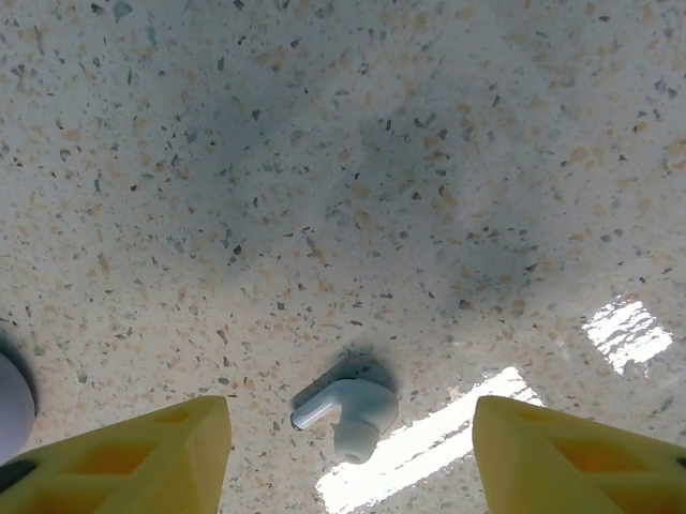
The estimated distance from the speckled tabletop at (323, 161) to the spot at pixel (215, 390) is 8.0 centimeters.
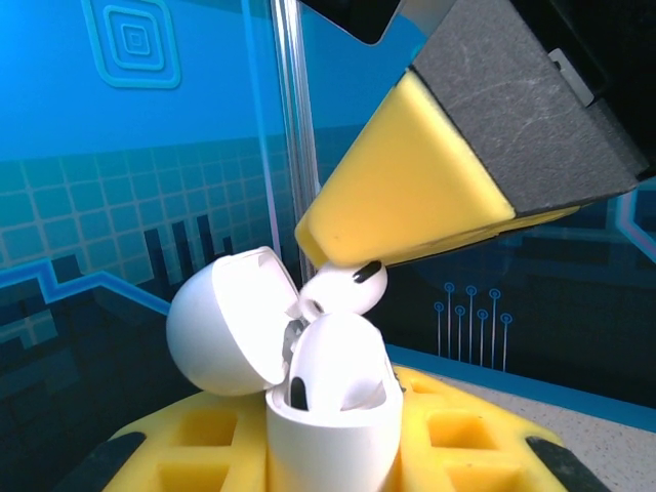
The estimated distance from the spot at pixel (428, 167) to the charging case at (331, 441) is 4.9 centimeters.
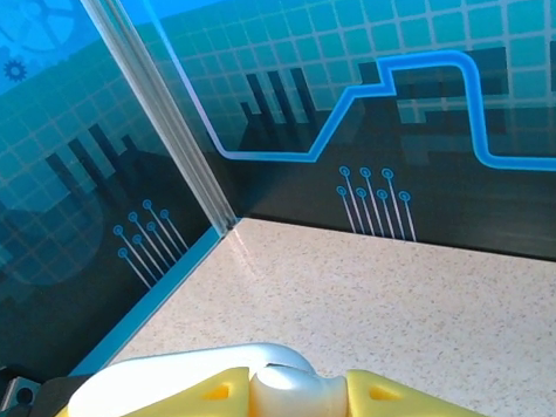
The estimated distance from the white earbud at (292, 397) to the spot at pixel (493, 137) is 52.5 centimeters.
